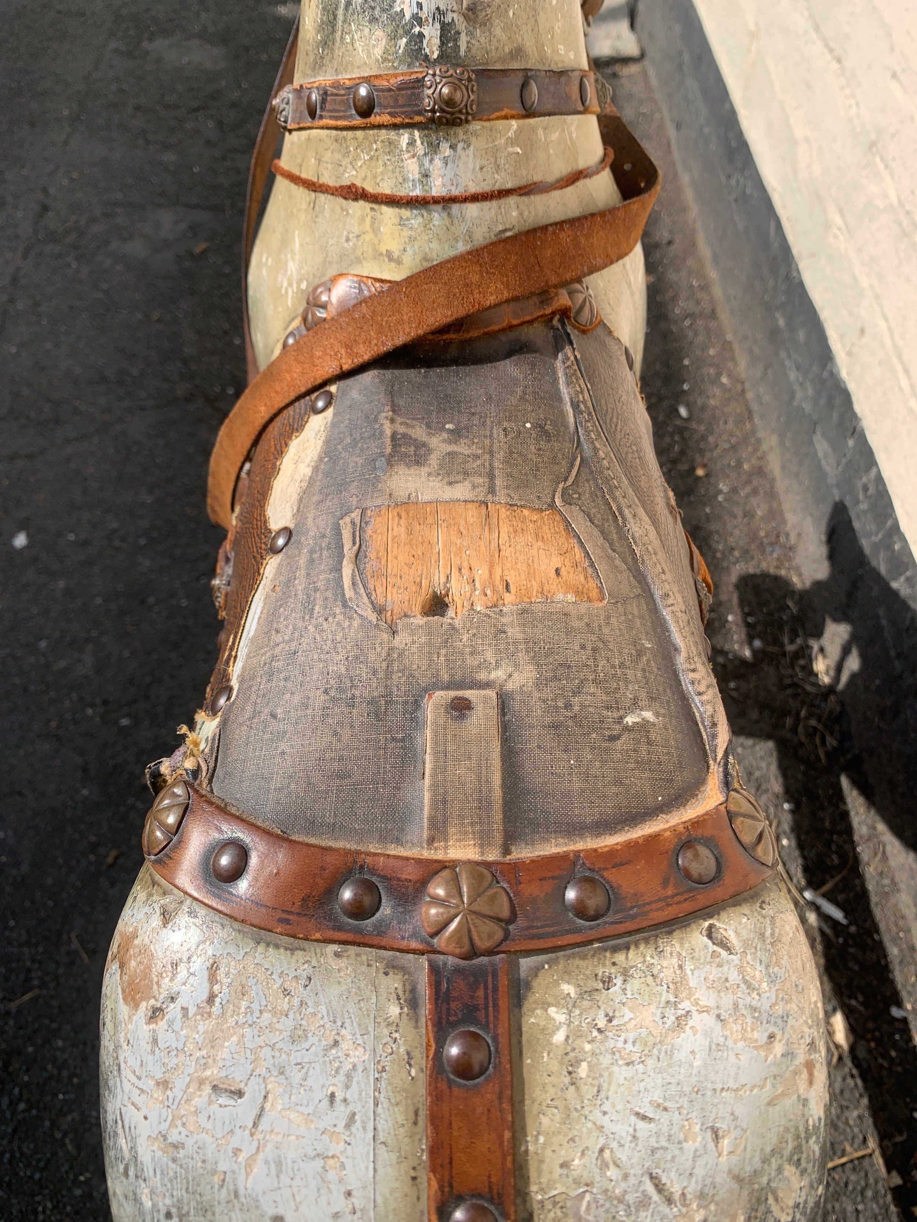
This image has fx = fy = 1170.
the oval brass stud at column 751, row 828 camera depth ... 0.398 m
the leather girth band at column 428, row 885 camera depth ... 0.369 m
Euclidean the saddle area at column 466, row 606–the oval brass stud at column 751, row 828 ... 0.126 m
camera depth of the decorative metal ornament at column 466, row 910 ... 0.362 m
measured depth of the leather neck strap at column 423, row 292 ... 0.477 m
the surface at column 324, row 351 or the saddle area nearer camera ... the saddle area
